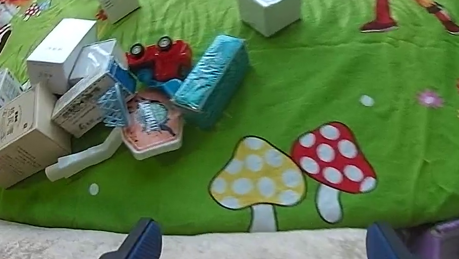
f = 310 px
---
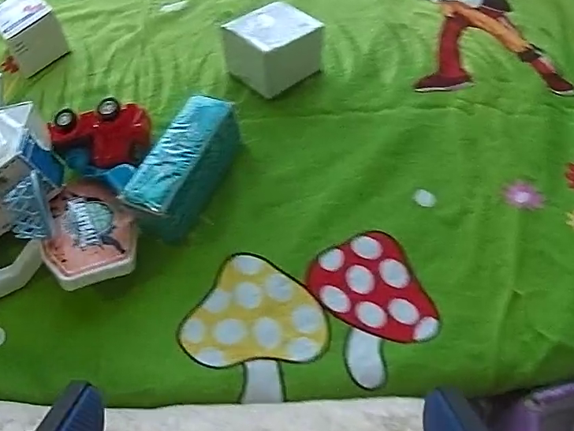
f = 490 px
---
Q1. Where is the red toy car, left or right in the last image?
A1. left

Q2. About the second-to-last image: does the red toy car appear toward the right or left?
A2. left

